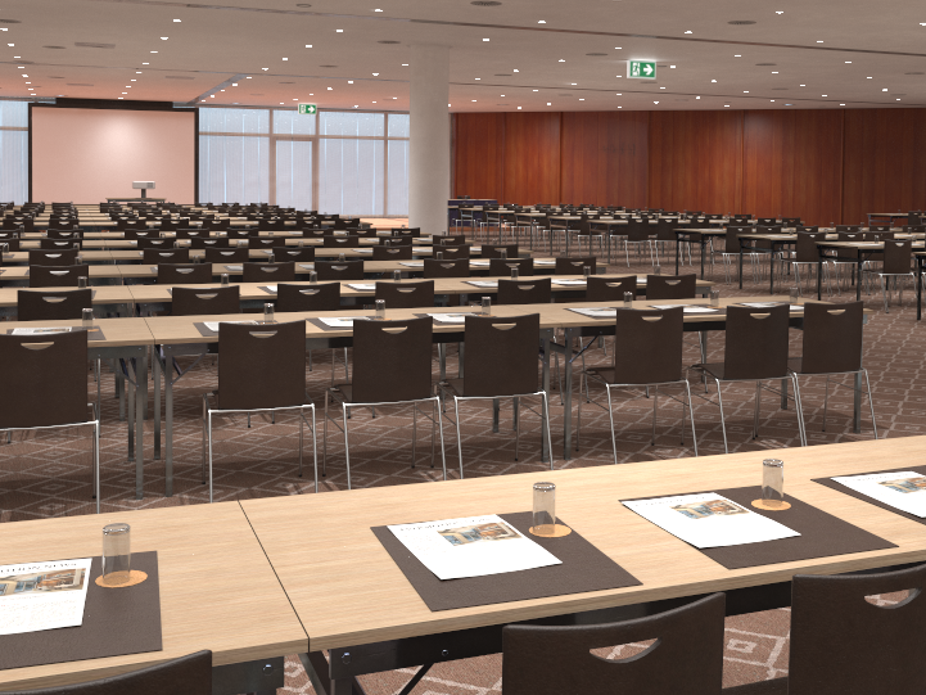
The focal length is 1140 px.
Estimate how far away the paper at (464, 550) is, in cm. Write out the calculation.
Edge pixels: (388, 527), (561, 561)
Real span ≈ 41.0 cm
Span in pixels = √((561 - 388)² + (561 - 527)²) = 176 px
Depth = focal length × real span / span in pixels = 1140 × 41.0 / 176 = 265.6 cm
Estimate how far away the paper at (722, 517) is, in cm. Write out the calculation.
Edge pixels: (623, 502), (799, 534)
Real span ≈ 45.1 cm
Span in pixels = √((799 - 623)² + (534 - 502)²) = 179 px
Depth = focal length × real span / span in pixels = 1140 × 45.1 / 179 = 287.2 cm
